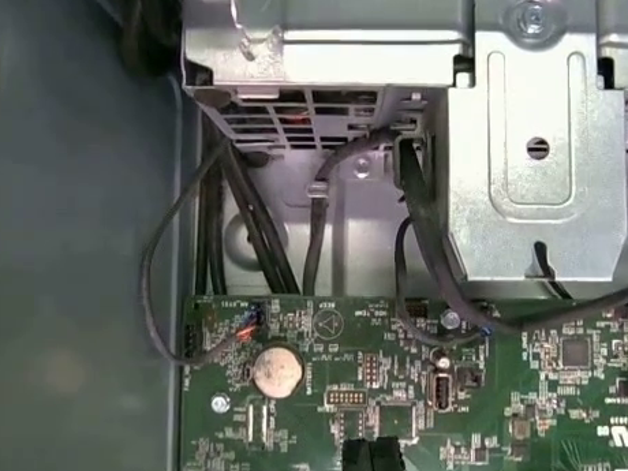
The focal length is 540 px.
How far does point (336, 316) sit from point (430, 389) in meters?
0.05

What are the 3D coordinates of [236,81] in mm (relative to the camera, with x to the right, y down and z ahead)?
(-21, -43, 151)

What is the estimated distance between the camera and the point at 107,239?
0.16 m

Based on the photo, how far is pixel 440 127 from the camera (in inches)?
6.04

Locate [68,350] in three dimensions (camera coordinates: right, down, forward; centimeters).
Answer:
(-6.2, 2.9, 13.9)

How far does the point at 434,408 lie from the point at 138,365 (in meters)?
0.11

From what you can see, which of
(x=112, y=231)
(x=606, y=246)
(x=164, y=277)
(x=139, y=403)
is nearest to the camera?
(x=606, y=246)

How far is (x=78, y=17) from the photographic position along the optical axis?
142 mm

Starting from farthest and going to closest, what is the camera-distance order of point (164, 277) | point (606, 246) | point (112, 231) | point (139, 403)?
point (164, 277)
point (139, 403)
point (112, 231)
point (606, 246)

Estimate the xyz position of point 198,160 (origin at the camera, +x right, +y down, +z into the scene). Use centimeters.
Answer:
(-4.9, -3.2, 23.3)

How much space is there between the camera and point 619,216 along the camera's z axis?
141mm

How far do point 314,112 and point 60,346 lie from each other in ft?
0.34

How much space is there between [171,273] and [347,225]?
3.07 inches

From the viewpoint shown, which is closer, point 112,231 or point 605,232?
point 605,232

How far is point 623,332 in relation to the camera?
0.718ft

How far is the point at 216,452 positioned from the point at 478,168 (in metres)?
0.16

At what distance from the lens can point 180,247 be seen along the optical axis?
0.755 ft

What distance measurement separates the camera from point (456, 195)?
0.14 m

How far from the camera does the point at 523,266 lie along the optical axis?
0.467 ft

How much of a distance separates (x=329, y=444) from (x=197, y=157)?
0.434ft

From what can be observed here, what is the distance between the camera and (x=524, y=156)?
14.4 centimetres

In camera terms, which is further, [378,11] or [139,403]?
[139,403]

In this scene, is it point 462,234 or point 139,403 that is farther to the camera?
point 139,403
